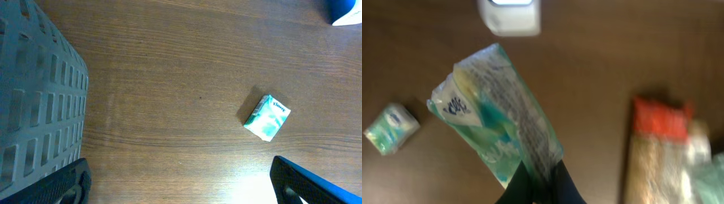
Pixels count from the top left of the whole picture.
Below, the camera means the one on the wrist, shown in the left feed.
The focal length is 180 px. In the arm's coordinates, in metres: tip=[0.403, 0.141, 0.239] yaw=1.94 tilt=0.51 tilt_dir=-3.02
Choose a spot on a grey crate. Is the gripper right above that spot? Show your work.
Grey crate: pixel (34, 102)
Going straight down, the gripper lands at: (162, 125)
Gap right in the image ≈ -0.104 m
Gap up in the image ≈ 0.035 m
Image right, in the arm's axes = (cos(yaw), sin(yaw)) = (cos(1.94), sin(1.94)) = (-0.361, 0.933)
Image up, in the arm's axes = (-sin(yaw), cos(yaw)) = (-0.933, -0.361)
Move = gap right × image right + gap up × image up = -0.104 × (-0.361, 0.933) + 0.035 × (-0.933, -0.361) = (0.005, -0.110) m
New position = tip + move = (0.403, 0.141) + (0.005, -0.110) = (0.408, 0.031) m
Distance to move = √(0.005² + (-0.110)²) = 0.110 m
Lined up (within 0.02 m)? 0.110 ≥ 0.02, so no
